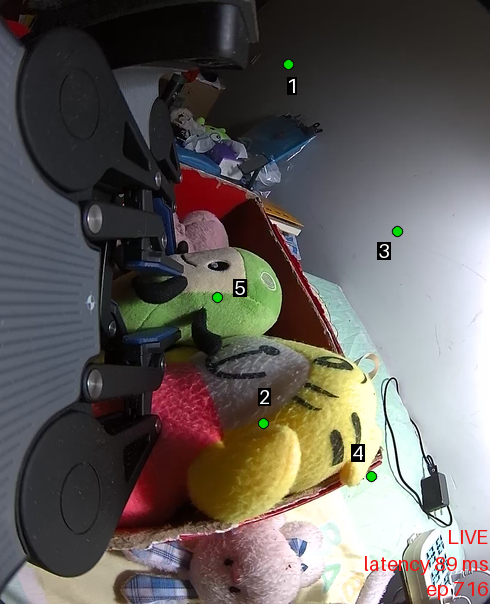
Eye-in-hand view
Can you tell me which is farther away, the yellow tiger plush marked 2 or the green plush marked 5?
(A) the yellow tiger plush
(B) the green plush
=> (B)
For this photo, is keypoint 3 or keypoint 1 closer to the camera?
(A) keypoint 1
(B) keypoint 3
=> (B)
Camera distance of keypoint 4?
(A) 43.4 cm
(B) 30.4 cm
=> (B)
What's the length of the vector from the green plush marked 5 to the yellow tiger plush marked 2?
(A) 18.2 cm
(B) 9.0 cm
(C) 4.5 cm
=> (B)
